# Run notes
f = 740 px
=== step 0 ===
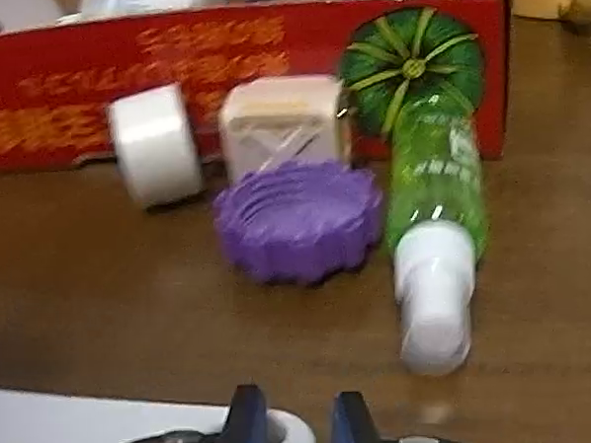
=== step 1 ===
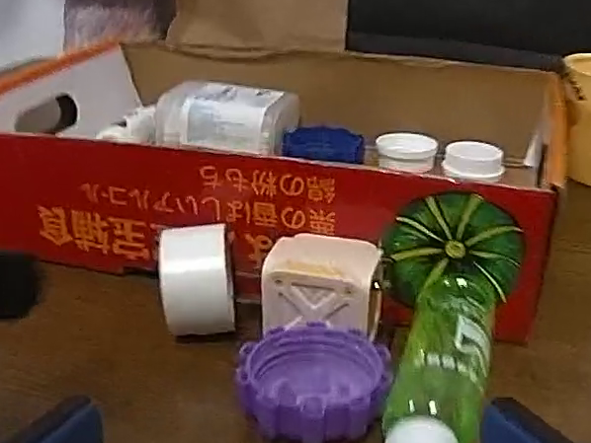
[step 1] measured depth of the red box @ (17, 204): 35 centimetres
